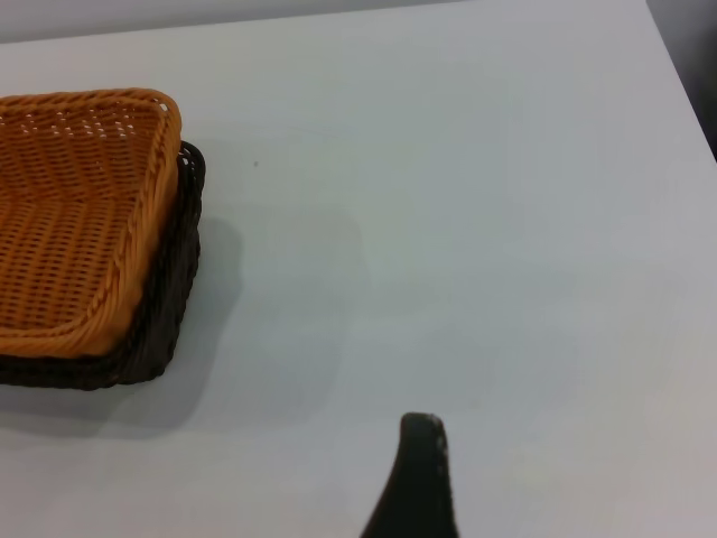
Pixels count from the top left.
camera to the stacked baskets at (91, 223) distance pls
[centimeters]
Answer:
About 55.6cm
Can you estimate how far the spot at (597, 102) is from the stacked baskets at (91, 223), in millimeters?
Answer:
About 452mm
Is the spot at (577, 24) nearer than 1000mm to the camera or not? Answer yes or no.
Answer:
Yes
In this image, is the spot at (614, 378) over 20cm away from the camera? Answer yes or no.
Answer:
Yes
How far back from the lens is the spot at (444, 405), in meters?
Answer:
About 0.488m
